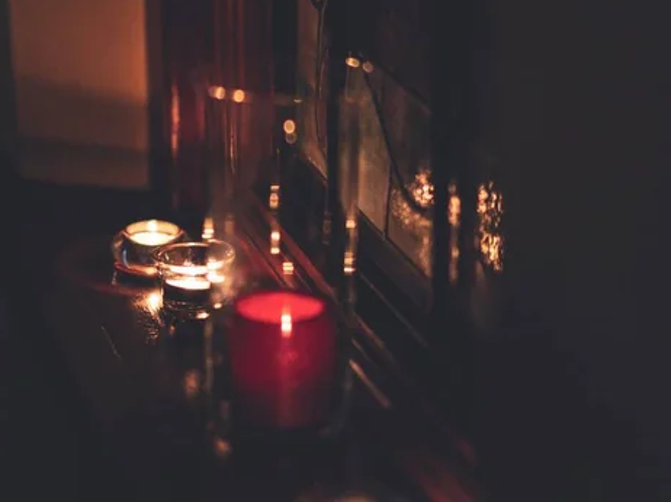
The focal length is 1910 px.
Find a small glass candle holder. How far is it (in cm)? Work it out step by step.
Location: (276, 372)
Opposite edges: (253, 450), (299, 292)
Apparent size = √((299 - 253)² + (450 - 292)²) = 165 px
Actual size ≈ 9.0 cm
Depth = focal length · actual size / apparent size = 1910 · 9.0 / 165 = 104.2 cm
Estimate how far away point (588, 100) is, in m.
0.896
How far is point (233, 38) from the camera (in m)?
1.445
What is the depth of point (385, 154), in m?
1.146
